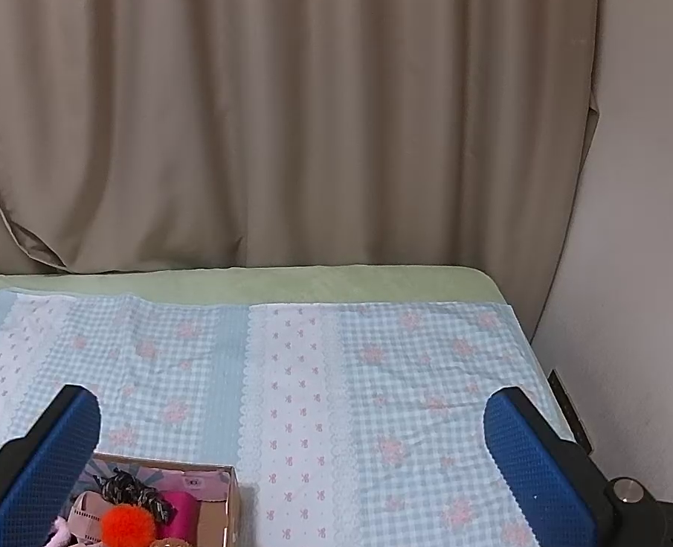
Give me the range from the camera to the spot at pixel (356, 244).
1.060 metres

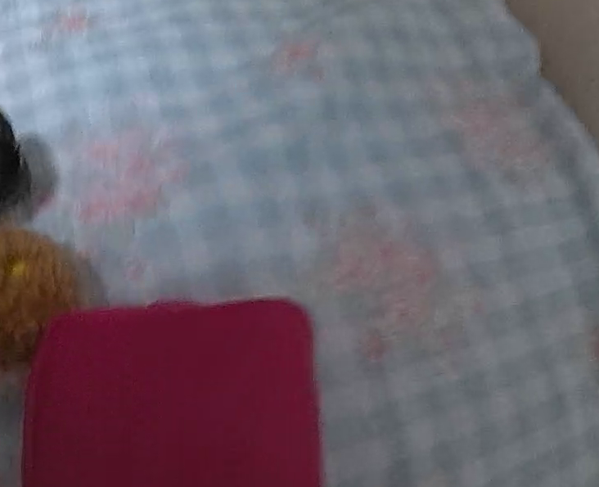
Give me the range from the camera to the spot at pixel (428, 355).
0.158 metres

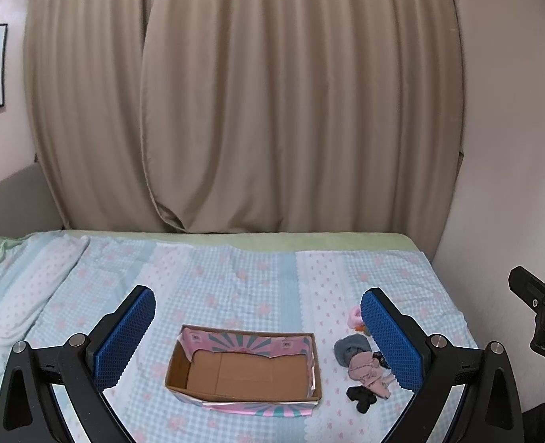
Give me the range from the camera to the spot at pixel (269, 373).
0.535 metres

